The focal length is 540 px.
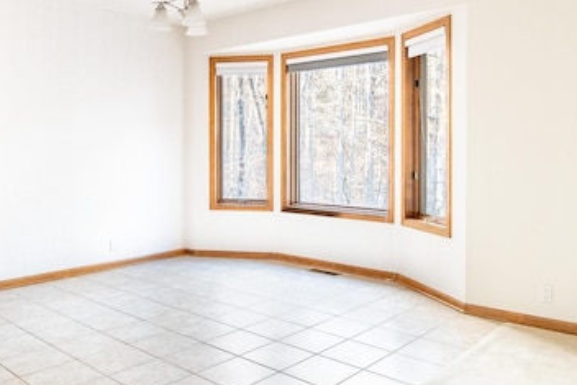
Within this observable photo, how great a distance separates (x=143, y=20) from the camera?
18.3 feet

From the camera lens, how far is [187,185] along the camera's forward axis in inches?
242

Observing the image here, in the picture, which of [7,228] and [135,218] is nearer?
[7,228]

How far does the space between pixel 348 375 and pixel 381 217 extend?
2320 millimetres

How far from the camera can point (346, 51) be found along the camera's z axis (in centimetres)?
519

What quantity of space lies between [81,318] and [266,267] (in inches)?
77.6

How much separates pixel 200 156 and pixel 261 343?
2981mm

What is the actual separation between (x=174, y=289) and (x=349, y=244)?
171cm

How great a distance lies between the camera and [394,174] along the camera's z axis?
491cm

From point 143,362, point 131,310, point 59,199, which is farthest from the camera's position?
point 59,199

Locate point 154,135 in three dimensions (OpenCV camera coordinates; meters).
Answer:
(-1.44, -0.63, 5.81)

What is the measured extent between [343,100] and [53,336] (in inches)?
131

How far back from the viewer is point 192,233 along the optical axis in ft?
20.1

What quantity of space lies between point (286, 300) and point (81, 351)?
1608 mm

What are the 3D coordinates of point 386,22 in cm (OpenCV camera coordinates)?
(82, -144, 443)

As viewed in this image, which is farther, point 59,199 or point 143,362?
point 59,199

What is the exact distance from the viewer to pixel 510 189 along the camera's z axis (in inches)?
146

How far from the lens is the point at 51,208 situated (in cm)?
504

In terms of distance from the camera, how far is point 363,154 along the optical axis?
5321mm

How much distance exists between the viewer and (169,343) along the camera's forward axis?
3.52 meters

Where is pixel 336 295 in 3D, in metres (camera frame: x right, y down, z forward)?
(0.40, 0.84, 4.52)

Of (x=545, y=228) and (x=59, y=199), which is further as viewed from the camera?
(x=59, y=199)

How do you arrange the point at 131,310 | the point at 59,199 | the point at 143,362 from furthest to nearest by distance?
the point at 59,199 > the point at 131,310 > the point at 143,362
